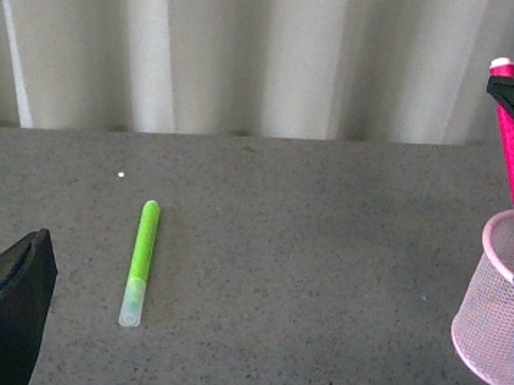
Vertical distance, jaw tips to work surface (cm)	27.6
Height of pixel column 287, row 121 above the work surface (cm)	1.8
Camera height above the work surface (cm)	34.7
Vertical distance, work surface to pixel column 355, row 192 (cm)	0.0
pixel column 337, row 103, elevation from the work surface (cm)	4.4
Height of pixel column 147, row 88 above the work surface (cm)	5.5
